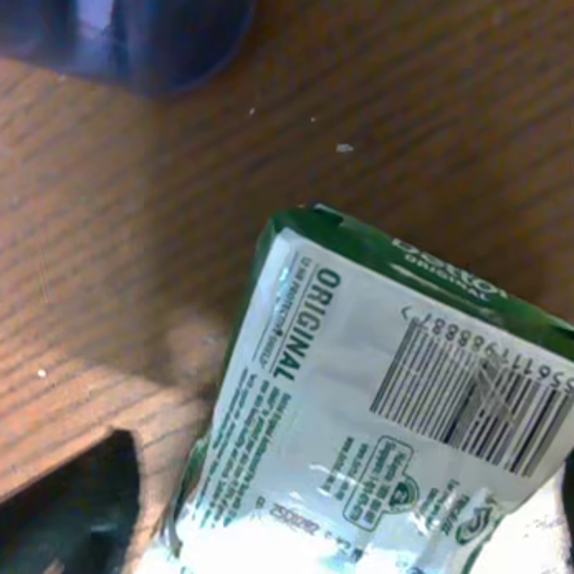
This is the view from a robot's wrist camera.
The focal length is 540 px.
Which way must you shift to be aligned with the bottle: left or right?
1. right
2. left
2.

how much do we translate the arm in the plane normal to the approach direction to target the packet
1. right: 0.4 inches; up: 1.0 inches
2. right: 0.4 inches; down: 1.0 inches
1.

If the end effector travels 0.6 inches straight along where it's pointed, does it stop short of the bottle?
1. No
2. Yes
2.

